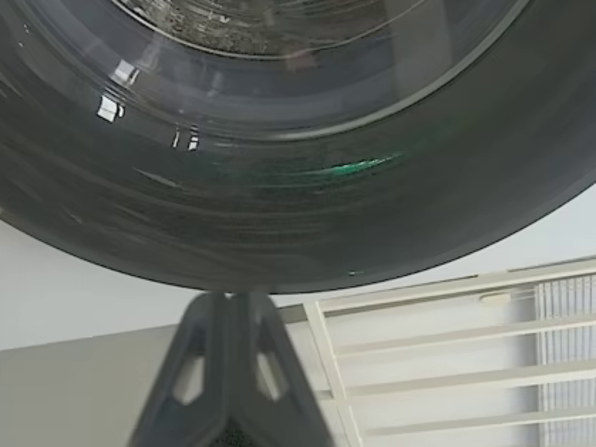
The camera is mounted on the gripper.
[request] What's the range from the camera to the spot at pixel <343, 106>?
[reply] Maybe 17.6 inches.
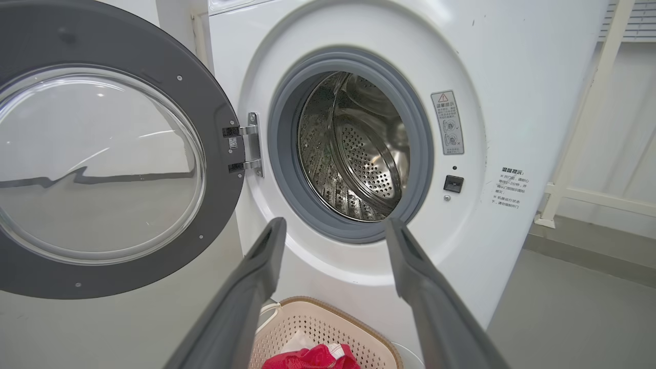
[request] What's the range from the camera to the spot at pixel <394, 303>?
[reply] Maybe 18.4 inches.
